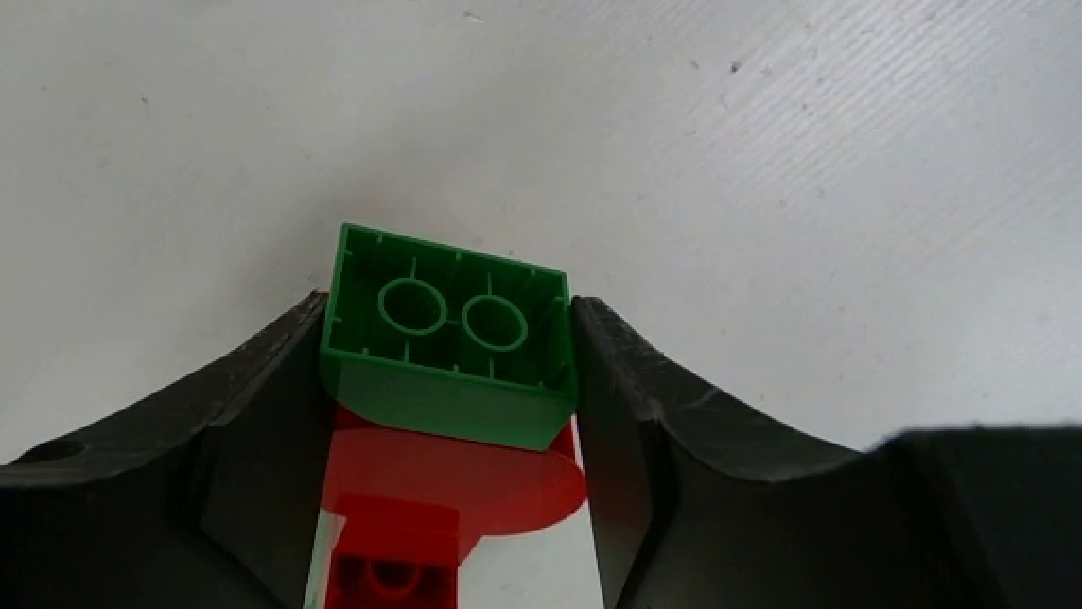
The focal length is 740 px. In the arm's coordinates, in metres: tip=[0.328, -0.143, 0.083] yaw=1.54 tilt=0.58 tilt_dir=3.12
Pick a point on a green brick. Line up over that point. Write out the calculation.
Green brick: pixel (445, 341)
Spot straight below the gripper: (453, 310)
Gap right in the picture ~ -0.001 m
Gap up in the picture ~ 0.000 m
Picture right, in the arm's axes = (cos(yaw), sin(yaw)) = (cos(1.54), sin(1.54)) = (0.031, 1.000)
Picture up, in the arm's axes = (-sin(yaw), cos(yaw)) = (-1.000, 0.031)
Move = gap right * picture right + gap up * picture up = -0.001 * (0.031, 1.000) + 0.000 * (-1.000, 0.031) = (0.000, -0.001) m
Goal = tip + move = (0.328, -0.143) + (0.000, -0.001) = (0.328, -0.144) m
Length of the move = sqrt(0.000**2 + (-0.001)**2) = 0.001 m
Already lined up (within 0.02 m)? 0.001 < 0.02, so yes
